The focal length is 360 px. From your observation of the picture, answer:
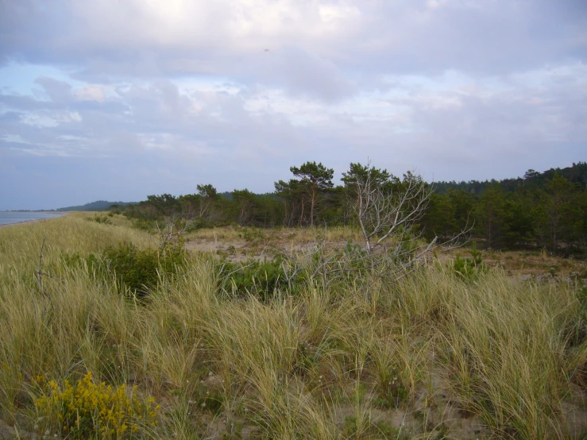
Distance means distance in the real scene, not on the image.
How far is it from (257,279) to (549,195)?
1056 inches

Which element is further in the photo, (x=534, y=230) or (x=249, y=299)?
(x=534, y=230)

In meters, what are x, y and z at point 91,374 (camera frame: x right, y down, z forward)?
(-1.39, 1.06, 2.51)

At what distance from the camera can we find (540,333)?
291 cm

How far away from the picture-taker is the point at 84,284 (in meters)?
3.96

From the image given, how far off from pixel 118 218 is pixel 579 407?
126ft

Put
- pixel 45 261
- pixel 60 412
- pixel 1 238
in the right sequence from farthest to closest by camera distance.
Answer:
pixel 1 238 → pixel 45 261 → pixel 60 412

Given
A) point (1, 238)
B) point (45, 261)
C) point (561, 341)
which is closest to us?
point (561, 341)

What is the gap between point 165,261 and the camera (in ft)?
17.8

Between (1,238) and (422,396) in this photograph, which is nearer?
(422,396)

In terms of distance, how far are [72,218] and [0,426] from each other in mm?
24522

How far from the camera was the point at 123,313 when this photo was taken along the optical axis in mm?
3516

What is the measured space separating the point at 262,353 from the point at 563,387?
83.9 inches

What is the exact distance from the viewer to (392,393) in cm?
255

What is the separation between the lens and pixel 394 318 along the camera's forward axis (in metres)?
3.82

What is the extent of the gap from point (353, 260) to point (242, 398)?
286cm

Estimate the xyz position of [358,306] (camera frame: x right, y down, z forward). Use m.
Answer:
(0.72, 0.95, 4.02)

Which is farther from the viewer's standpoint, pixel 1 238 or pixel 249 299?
pixel 1 238

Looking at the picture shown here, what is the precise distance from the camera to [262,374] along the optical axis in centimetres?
250

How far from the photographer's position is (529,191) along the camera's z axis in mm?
41750

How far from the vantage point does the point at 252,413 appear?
7.73ft

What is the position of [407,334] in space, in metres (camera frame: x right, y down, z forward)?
(0.98, 0.99, 3.13)

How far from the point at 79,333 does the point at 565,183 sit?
28730 millimetres
